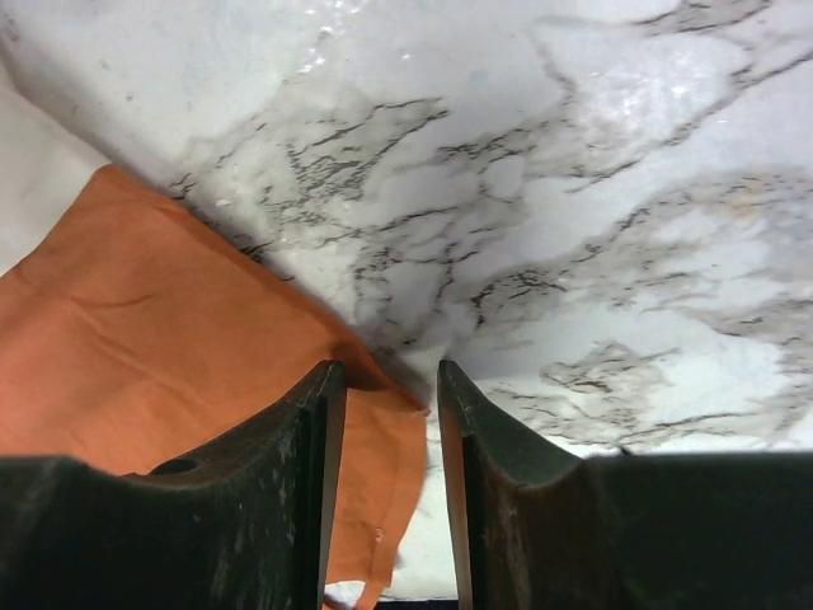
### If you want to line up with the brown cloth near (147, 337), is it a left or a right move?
left

